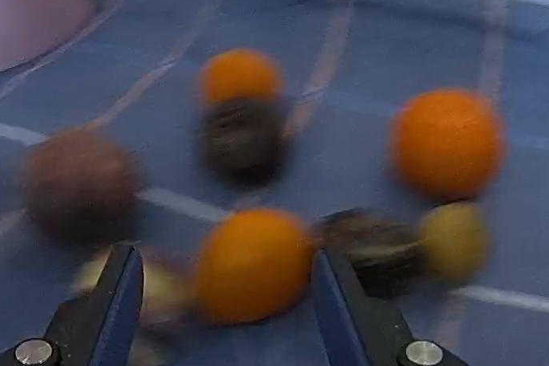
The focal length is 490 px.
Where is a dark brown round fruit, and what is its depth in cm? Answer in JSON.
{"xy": [82, 181], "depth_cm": 16.3}
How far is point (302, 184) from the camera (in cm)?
20.7
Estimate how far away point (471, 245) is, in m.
0.148
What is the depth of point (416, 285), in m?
0.159
